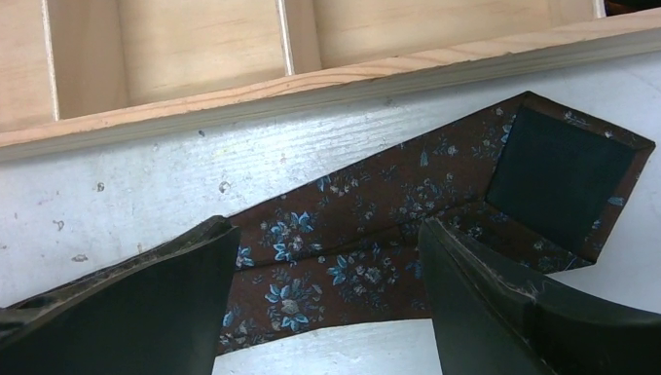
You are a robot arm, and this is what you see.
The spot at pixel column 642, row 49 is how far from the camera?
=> It's 161 millimetres away.
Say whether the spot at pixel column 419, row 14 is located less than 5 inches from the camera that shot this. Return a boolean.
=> False
